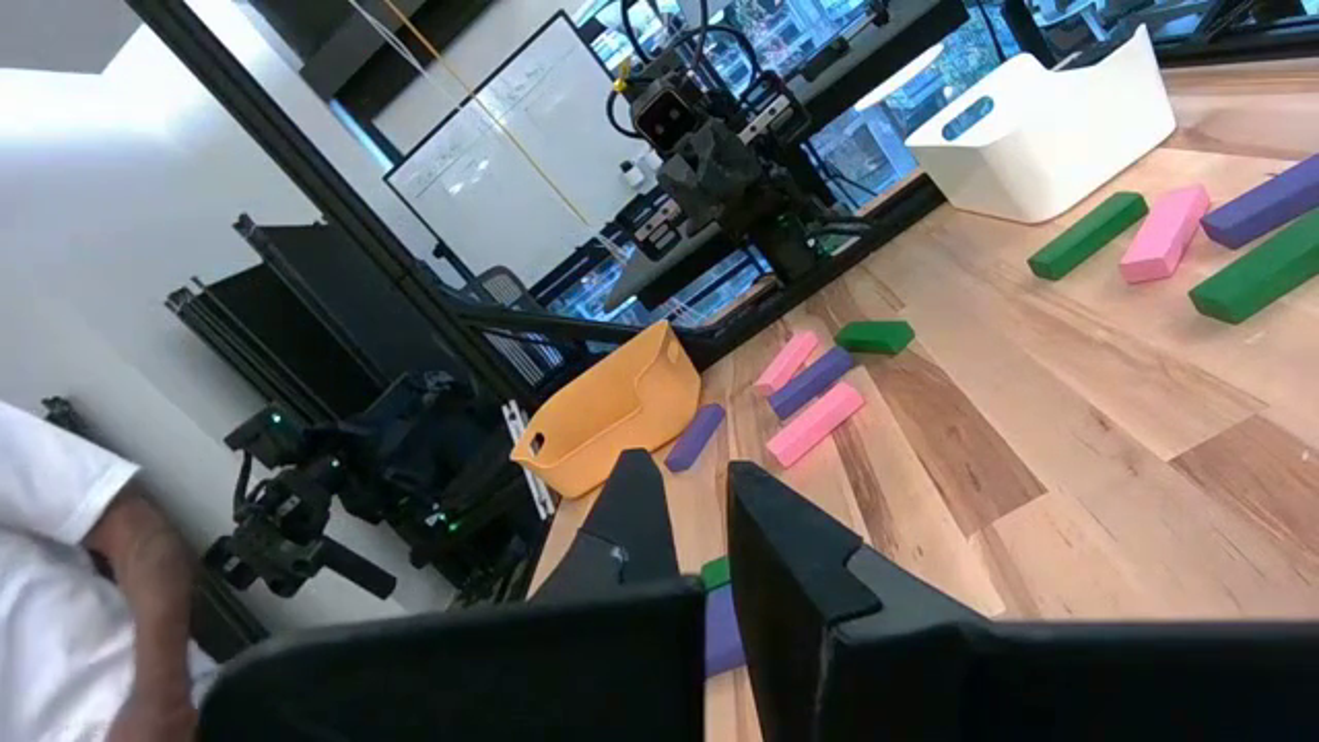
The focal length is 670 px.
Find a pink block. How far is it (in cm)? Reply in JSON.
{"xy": [1157, 250], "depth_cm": 37.7}
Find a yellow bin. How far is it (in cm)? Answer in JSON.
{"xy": [648, 415], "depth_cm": 65.4}
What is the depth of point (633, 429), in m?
0.662
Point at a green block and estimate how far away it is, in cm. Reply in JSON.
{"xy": [1120, 213], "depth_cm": 44.0}
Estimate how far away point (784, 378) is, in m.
0.601
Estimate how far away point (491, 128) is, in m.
3.205
